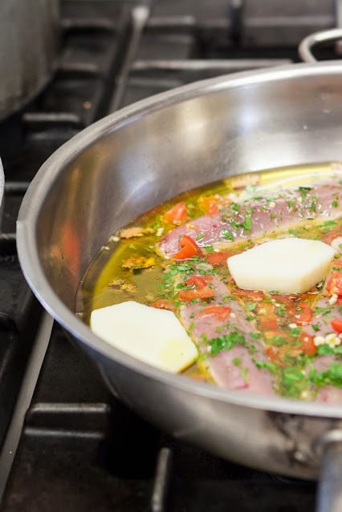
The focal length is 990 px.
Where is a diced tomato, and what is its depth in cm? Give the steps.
Position in the image: (196, 294)
Edge pixels: (178, 296), (213, 292)
Size in the image = sqrt((213 - 178)^2 + (296 - 292)^2) = 35 px
Actual size: about 2.0 cm
Distance from the camera = focal length * actual size / size in the image = 990 * 2.0 / 35 = 56.6 cm
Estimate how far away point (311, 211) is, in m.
0.625
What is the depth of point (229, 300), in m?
0.557
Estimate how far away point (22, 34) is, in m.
0.701
